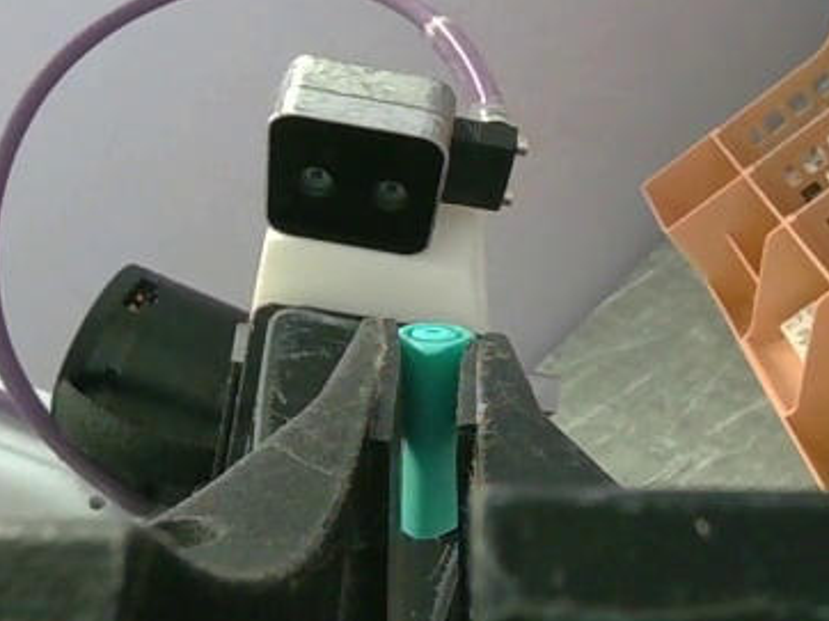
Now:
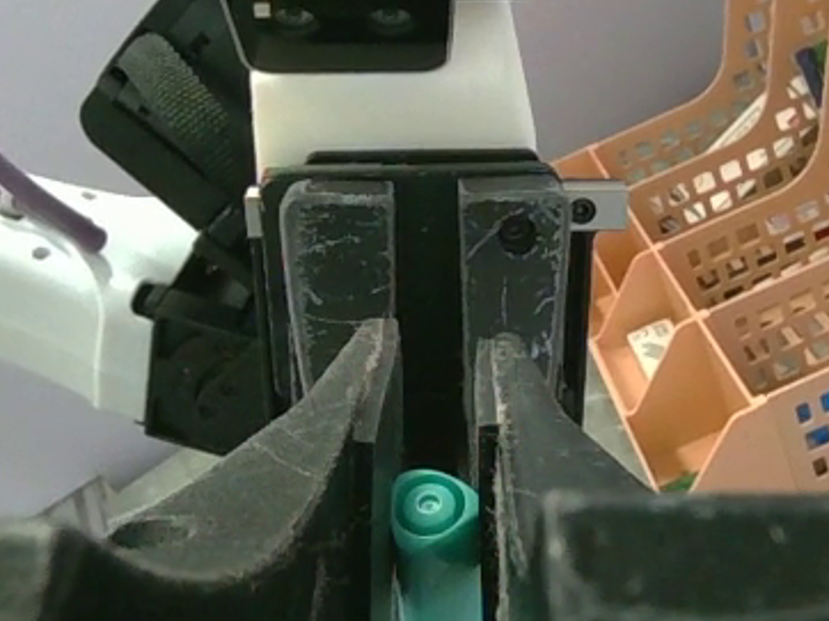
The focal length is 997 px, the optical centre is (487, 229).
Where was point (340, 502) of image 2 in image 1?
on the gripper
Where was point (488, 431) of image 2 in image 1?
on the gripper
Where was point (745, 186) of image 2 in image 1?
out of view
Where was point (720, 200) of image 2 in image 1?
out of view
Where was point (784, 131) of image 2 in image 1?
out of view
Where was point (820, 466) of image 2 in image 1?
out of view
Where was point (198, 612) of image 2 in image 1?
on the gripper
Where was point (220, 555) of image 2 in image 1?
on the gripper
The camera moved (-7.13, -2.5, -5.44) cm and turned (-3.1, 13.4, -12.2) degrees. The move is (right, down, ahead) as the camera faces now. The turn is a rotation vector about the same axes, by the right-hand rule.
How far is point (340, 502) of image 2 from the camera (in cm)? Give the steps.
In image 1: it moves with the camera, so can't triangulate
Estimated depth ≈ 8.7 cm
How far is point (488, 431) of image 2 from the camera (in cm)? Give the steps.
In image 1: it moves with the camera, so can't triangulate
Estimated depth ≈ 10.3 cm
